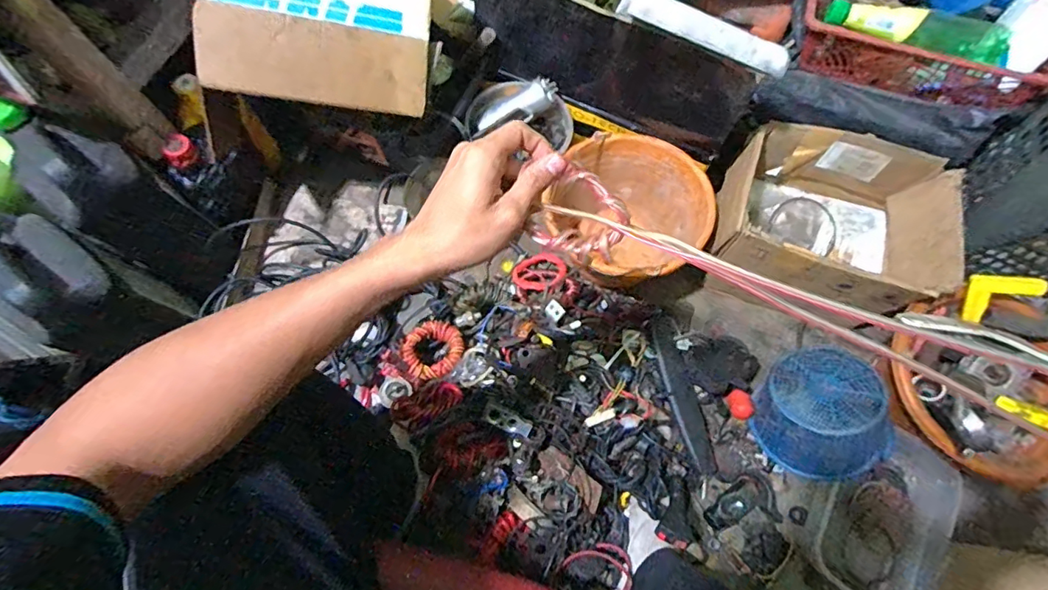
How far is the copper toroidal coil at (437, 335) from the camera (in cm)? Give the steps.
Edge pixels: (399, 350), (464, 349)
Actual size ~ 10.3 cm
Size in the image = sqrt((464 - 399)**2 + (350 - 349)**2) = 65 px
Focal length ~ 490 px
Depth = focal length * actual size / size in the image = 490 * 10.3 / 65 = 77.6 cm
